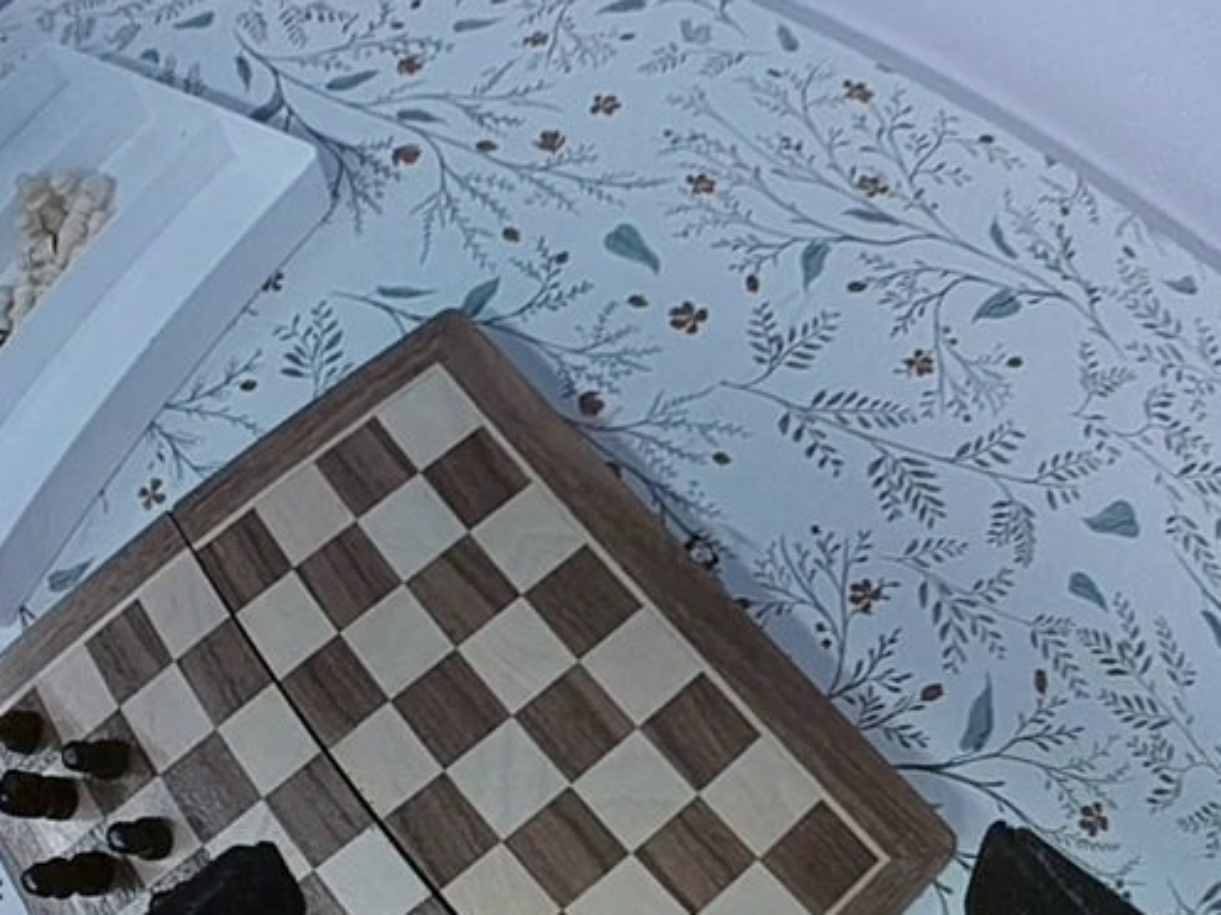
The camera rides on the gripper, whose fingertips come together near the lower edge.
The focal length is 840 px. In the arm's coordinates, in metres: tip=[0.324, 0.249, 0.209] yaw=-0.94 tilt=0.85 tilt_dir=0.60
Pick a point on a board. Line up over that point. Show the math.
Board: at (605, 778)
Going straight down, the gripper lands at: (609, 843)
Error right in the picture: about -0.001 m
Error up in the picture: about 0.022 m
Picture right, in the arm's axes = (cos(yaw), sin(yaw)) = (cos(-0.94), sin(-0.94)) = (0.590, -0.808)
Picture up, in the arm's axes = (-sin(yaw), cos(yaw)) = (0.808, 0.590)
Move = error right * picture right + error up * picture up = -0.001 * (0.590, -0.808) + 0.022 * (0.808, 0.590) = (0.017, 0.014) m
Goal = tip + move = (0.324, 0.249) + (0.017, 0.014) = (0.341, 0.263) m
Length of the move = sqrt(0.017^2 + 0.014^2) = 0.022 m
Lined up before moving (within 0.02 m)? 0.022 >= 0.02, so no
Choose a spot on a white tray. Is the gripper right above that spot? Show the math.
White tray: at (223, 193)
Going straight down, the gripper lands at: (609, 843)
Error right in the picture: about -0.197 m
Error up in the picture: about 0.299 m
Picture right, in the arm's axes = (cos(yaw), sin(yaw)) = (cos(-0.94), sin(-0.94)) = (0.590, -0.808)
Picture up, in the arm's axes = (-sin(yaw), cos(yaw)) = (0.808, 0.590)
Move = error right * picture right + error up * picture up = -0.197 * (0.590, -0.808) + 0.299 * (0.808, 0.590) = (0.125, 0.336) m
Goal = tip + move = (0.324, 0.249) + (0.125, 0.336) = (0.449, 0.585) m
Length of the move = sqrt(0.125^2 + 0.336^2) = 0.358 m
Lined up (within 0.02 m)? 0.358 >= 0.02, so no
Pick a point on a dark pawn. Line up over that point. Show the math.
Dark pawn: at (35, 797)
Going straight down, the gripper lands at: (609, 843)
Error right in the picture: about -0.199 m
Error up in the picture: about -0.001 m
Picture right, in the arm's axes = (cos(yaw), sin(yaw)) = (cos(-0.94), sin(-0.94)) = (0.590, -0.808)
Picture up, in the arm's axes = (-sin(yaw), cos(yaw)) = (0.808, 0.590)
Move = error right * picture right + error up * picture up = -0.199 * (0.590, -0.808) + (-0.001) * (0.808, 0.590) = (-0.118, 0.160) m
Goal = tip + move = (0.324, 0.249) + (-0.118, 0.160) = (0.206, 0.409) m
Length of the move = sqrt((-0.118)^2 + 0.160^2) = 0.199 m
Lined up before moving (within 0.02 m)? 0.199 >= 0.02, so no
